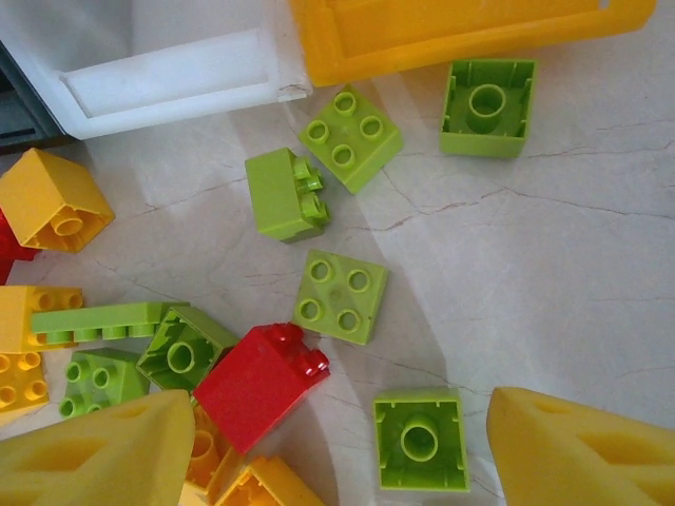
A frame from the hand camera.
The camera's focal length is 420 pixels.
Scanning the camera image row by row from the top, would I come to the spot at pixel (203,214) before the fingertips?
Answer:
Yes.
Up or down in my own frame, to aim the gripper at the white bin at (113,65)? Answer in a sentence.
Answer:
In the gripper's frame, the vertical direction toward the white bin at (113,65) is up.
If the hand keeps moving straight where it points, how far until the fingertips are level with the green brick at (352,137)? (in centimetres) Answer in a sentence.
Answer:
The forward offset of the green brick at (352,137) from the gripper's fingertips along the gripper's axis is 10.6 centimetres.
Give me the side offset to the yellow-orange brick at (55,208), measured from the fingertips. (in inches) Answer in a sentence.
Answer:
With respect to the gripper tips, the lateral displacement of the yellow-orange brick at (55,208) is 5.2 inches to the left.
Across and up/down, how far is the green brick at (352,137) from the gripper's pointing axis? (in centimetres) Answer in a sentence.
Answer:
The in-plane displacement from the gripper axis to the green brick at (352,137) amounts to 0.6 centimetres to the right and 4.0 centimetres up.
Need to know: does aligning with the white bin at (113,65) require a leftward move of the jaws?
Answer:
yes
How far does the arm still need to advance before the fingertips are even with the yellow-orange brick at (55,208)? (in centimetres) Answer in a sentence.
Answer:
The gripper's remaining advance to be level with the yellow-orange brick at (55,208) is 11.3 centimetres.
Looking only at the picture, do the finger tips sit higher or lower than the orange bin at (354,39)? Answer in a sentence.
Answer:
In the picture, the finger tips appear lower than the orange bin at (354,39).
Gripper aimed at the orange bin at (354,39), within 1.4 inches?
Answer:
no
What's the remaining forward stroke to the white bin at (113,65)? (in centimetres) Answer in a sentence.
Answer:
The fingertips would draw level with the white bin at (113,65) after a forward move of 12.3 centimetres.
